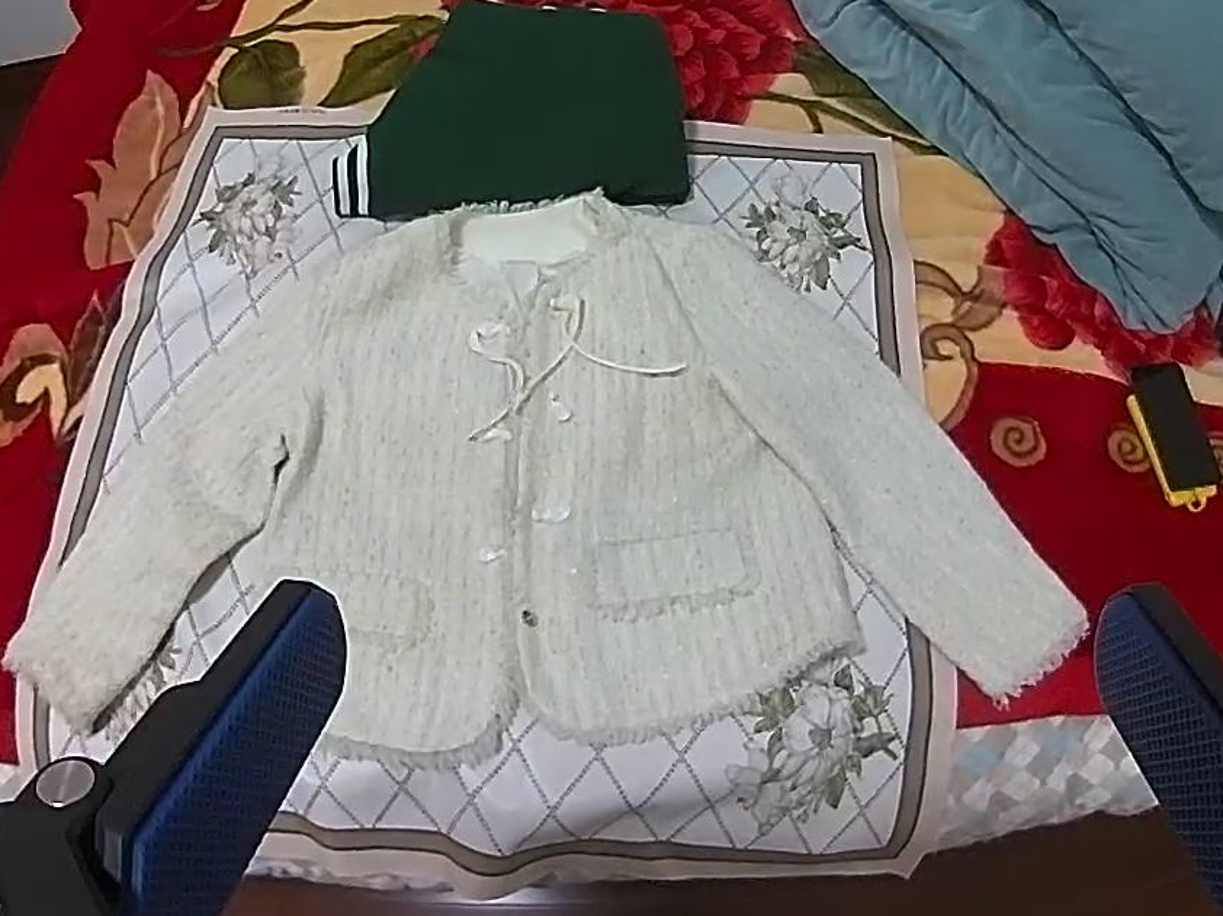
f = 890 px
| the dark green garment seen at (522, 102) width estimate (cm) | 33.1 |
| depth at the white fuzzy garment seen at (586, 488) (cm) | 76.7 |
